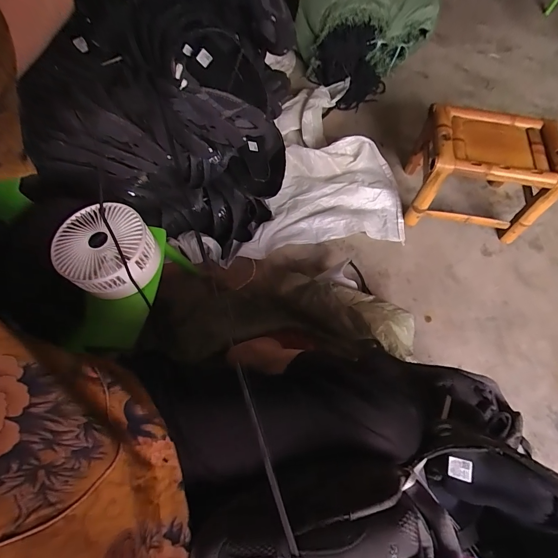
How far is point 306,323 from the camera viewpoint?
823 millimetres

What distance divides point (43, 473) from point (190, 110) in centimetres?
68.5

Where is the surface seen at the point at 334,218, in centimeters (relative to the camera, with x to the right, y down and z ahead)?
(17.4, -19.1, 102.6)

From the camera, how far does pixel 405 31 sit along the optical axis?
1.424 metres

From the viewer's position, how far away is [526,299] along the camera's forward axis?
0.974 m

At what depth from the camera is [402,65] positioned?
1.567 m

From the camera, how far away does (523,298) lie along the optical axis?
973 millimetres

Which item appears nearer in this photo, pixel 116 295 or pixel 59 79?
pixel 116 295

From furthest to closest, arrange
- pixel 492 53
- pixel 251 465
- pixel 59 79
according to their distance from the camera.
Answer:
pixel 492 53, pixel 59 79, pixel 251 465

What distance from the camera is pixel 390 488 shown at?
0.993 feet

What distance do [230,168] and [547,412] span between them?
3.338ft

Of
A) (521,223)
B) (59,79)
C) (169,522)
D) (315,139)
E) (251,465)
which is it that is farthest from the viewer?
(315,139)

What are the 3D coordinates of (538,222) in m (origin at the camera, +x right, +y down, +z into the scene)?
(0.904, -0.196, 1.127)

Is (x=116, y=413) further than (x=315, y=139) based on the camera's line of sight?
No

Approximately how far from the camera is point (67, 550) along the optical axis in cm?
23.8

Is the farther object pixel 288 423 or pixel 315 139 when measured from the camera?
pixel 315 139

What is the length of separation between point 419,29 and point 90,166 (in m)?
1.497

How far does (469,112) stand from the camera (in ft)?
3.361

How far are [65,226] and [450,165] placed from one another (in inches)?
36.24

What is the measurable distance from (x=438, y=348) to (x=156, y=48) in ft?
3.176

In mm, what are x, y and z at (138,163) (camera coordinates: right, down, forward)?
(-310, -255, 715)

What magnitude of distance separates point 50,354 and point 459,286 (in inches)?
39.49

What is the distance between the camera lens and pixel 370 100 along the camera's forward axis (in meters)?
1.447
